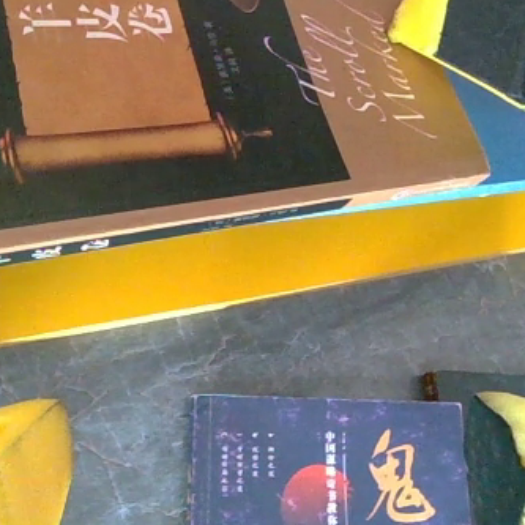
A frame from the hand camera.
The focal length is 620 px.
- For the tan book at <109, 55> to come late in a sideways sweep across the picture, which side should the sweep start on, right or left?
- Right
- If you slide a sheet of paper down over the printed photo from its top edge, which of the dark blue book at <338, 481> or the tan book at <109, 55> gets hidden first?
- The tan book
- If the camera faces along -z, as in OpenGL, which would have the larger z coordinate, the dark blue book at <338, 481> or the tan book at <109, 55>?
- The tan book
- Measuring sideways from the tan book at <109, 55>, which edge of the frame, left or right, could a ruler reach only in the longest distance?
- Right
